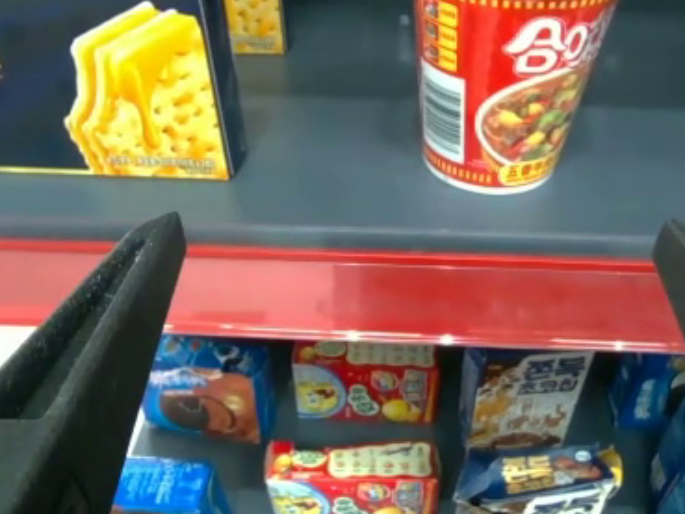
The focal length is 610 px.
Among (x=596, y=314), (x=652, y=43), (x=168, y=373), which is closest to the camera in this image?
(x=596, y=314)

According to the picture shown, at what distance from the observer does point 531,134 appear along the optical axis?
231 millimetres

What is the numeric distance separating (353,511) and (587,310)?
0.347m

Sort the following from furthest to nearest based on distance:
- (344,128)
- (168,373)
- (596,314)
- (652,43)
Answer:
(168,373) > (652,43) > (344,128) > (596,314)

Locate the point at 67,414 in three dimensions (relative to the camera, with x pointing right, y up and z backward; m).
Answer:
(-0.036, -0.020, -0.079)

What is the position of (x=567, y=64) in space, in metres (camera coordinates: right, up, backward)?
(0.079, 0.068, -0.210)

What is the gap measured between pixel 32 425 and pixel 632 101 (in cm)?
32.6

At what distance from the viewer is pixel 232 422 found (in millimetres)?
567

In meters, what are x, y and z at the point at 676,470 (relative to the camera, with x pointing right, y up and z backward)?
(0.275, -0.176, -0.478)

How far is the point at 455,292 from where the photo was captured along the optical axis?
0.231 meters

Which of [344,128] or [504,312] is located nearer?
[504,312]

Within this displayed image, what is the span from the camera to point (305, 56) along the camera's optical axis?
365 mm

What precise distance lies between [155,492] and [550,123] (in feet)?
1.312

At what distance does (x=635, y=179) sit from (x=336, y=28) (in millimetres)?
229

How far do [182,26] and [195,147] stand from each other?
0.050m

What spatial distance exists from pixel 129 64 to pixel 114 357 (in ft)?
0.578

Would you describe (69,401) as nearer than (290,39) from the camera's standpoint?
Yes

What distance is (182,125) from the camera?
251mm

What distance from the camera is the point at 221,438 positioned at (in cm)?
58.0

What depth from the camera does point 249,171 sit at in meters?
0.269

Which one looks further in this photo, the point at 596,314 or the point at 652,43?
the point at 652,43

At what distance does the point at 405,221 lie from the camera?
0.780 feet

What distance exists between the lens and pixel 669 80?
0.336 meters
